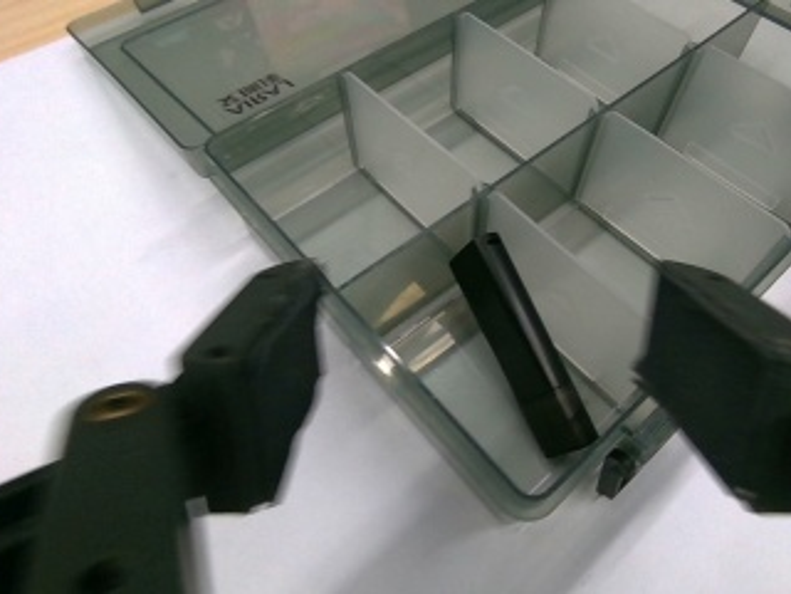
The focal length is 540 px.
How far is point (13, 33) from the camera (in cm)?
27.9
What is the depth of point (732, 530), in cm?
13.8
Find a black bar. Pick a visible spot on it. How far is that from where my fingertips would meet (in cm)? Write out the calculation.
Where the fingertips would meet: at (495, 306), depth ≈ 11.2 cm
Black bar: at (522, 355), depth ≈ 14.1 cm
Forward = object depth - fingertip depth = 14.1 - 11.2 = 2.9 cm
Right of the fingertips ≈ 1.0 cm
Down from the fingertips ≈ 1.3 cm
Total distance = √(forward² + right² + down²) = √(2.9² + 1.0² + 1.3²) = 3.3 cm
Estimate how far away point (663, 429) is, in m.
0.120
